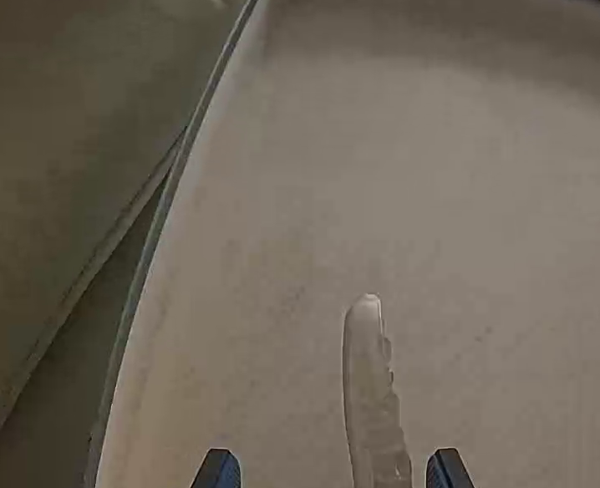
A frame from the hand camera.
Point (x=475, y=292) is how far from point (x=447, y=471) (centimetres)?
That's roughly 8.5 centimetres.
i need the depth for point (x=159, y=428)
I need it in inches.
About 6.0 inches.
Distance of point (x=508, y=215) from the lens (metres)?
That's 0.185 metres.
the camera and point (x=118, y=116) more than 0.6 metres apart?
no
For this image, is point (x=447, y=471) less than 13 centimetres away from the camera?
yes
